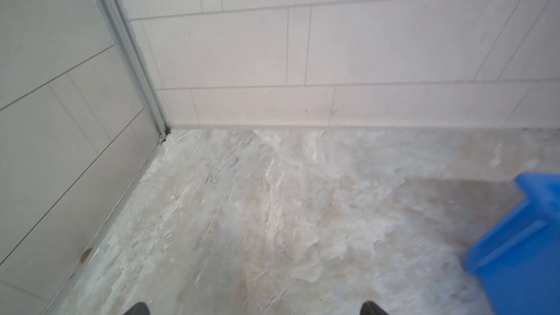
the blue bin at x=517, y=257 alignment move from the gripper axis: Right 9.2 in, down 2.4 in
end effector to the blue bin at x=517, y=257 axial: 3.3 in
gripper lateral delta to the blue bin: Right 9.2 in
